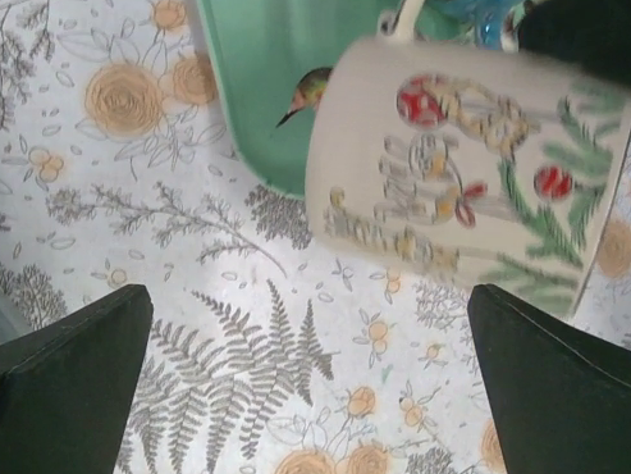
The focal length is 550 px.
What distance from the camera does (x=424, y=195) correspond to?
0.198 meters

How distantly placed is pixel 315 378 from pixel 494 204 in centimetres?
18.0

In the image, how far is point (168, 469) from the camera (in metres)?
0.295

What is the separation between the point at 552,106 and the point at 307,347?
0.199 m

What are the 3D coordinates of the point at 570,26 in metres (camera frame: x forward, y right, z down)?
(0.184, 0.087, -0.072)

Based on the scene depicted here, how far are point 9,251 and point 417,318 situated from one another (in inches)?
9.30

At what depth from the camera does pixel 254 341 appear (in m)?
0.314

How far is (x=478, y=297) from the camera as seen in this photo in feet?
0.474

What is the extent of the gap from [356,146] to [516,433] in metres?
0.120

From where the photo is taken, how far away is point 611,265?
420 mm

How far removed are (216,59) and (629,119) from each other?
7.87 inches

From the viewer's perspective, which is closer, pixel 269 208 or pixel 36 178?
pixel 36 178

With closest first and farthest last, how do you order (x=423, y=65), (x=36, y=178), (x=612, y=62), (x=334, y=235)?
(x=612, y=62) → (x=423, y=65) → (x=334, y=235) → (x=36, y=178)

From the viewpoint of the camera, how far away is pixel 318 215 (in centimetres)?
22.4

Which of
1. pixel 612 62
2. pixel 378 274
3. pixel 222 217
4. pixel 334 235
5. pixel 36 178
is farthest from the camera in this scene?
pixel 378 274

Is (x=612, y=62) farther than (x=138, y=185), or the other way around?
(x=138, y=185)

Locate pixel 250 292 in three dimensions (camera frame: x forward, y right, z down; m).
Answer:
(0.314, -0.037, 0.031)

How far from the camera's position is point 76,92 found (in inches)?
11.10

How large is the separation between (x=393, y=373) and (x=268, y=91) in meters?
0.188

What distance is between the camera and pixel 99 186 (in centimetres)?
28.5

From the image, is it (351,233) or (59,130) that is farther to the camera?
(59,130)

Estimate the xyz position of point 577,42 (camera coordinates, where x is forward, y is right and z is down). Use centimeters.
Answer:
(18.5, 9.0, -6.7)

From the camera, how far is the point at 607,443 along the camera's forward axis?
0.081 meters
